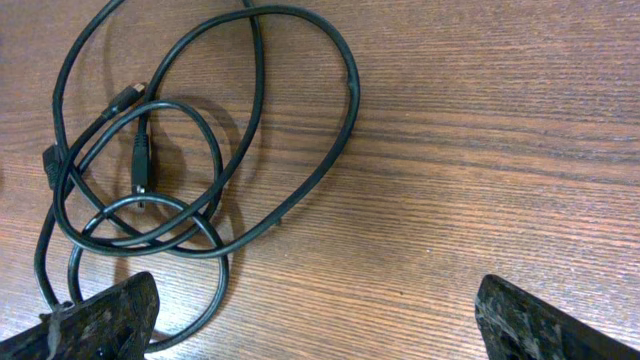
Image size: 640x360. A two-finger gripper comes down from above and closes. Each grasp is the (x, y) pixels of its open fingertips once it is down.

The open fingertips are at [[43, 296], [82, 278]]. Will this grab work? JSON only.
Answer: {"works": true}

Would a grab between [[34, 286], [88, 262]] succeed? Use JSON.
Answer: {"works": true}

